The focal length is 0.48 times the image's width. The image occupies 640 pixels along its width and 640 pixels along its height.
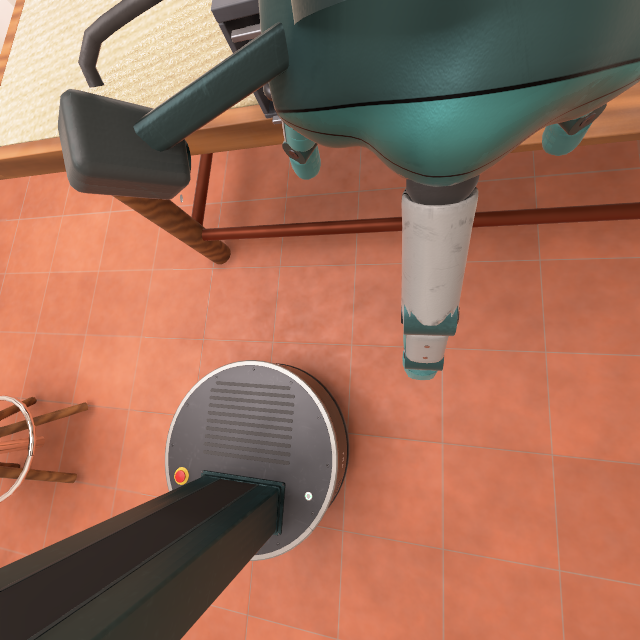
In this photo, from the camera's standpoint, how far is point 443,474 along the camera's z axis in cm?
100.0

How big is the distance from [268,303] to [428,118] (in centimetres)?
121.7

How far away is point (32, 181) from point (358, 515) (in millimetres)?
2275

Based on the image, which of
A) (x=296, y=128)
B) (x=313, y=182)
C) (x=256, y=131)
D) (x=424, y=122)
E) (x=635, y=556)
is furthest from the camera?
(x=313, y=182)

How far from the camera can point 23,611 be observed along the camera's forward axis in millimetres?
375

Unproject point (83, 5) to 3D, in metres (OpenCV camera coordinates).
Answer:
(-0.483, -0.642, 0.661)

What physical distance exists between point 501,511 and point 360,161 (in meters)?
1.29

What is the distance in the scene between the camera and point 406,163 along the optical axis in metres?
0.07

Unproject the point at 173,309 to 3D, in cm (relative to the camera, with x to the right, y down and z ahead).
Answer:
(-61.6, -4.4, 136.2)

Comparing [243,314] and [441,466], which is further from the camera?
[243,314]

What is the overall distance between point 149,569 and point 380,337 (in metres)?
0.86

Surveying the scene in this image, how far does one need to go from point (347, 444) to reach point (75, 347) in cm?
128.9

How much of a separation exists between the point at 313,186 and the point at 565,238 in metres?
0.91

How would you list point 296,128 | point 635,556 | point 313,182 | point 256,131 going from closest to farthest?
point 296,128
point 256,131
point 635,556
point 313,182

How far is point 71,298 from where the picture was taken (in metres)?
1.51

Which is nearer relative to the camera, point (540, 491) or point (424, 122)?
point (424, 122)

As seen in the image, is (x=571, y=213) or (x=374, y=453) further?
(x=374, y=453)

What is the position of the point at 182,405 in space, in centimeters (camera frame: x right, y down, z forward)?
(-42.0, 26.1, 99.0)

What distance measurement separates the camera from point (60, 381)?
1434mm

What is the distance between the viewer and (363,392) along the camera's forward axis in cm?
110.7

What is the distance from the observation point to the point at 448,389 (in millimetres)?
1044

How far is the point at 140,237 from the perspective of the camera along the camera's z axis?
1.48 m

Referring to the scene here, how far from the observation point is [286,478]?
0.87 meters
